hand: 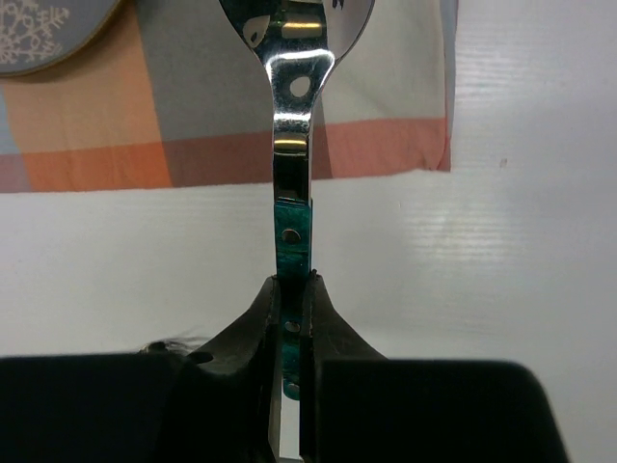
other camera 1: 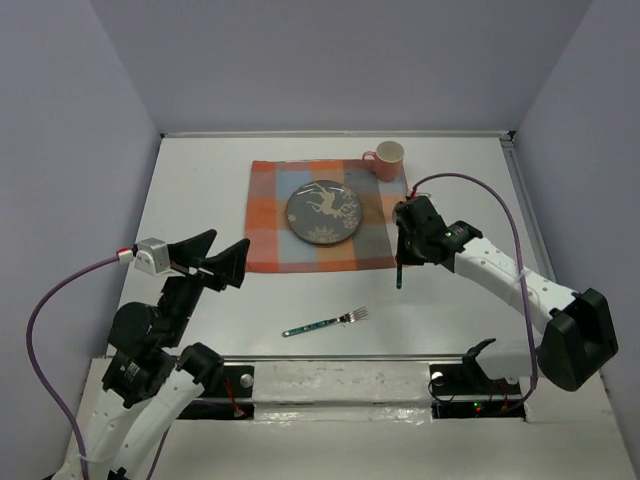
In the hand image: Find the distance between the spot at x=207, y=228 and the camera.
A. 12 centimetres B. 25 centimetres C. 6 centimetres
B.
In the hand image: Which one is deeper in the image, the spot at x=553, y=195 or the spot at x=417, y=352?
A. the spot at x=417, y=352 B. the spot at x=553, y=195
A.
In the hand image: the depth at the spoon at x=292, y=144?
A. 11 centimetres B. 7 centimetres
A.
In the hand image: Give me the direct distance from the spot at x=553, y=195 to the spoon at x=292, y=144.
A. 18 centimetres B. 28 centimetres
A.
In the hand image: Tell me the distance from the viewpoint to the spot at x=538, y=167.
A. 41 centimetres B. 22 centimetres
B.
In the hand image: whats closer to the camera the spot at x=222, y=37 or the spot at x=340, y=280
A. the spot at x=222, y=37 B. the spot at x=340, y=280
A.
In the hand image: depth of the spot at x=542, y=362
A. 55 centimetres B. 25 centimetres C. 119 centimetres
B.
